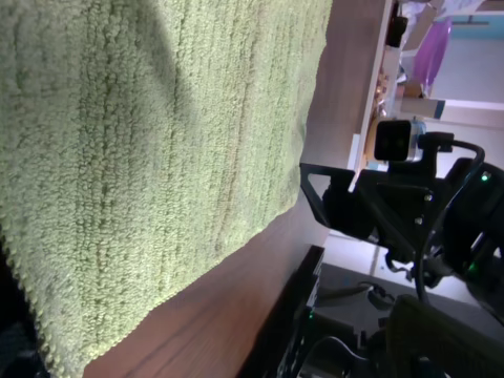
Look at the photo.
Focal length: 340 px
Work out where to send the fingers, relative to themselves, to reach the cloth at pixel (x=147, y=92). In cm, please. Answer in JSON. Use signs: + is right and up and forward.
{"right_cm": -2.4, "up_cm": 5.1, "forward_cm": 4.6}

